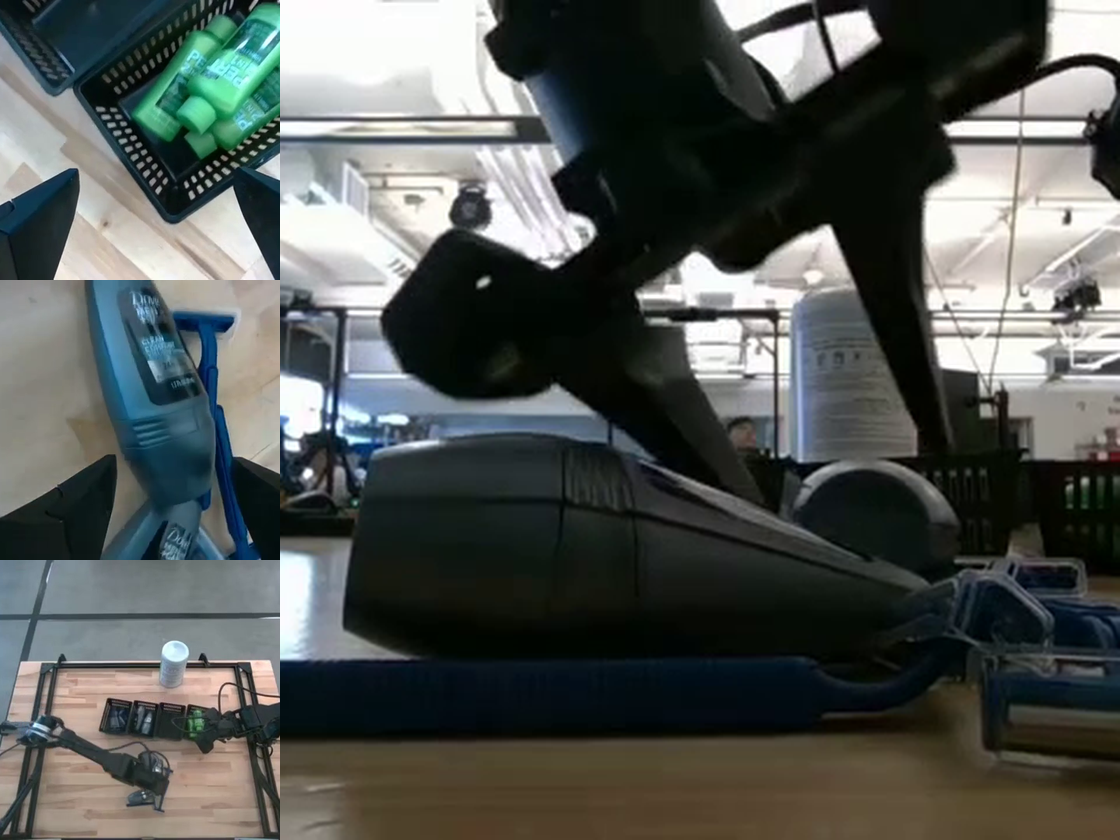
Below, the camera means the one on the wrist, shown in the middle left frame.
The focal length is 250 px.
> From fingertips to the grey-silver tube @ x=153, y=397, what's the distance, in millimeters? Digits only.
32
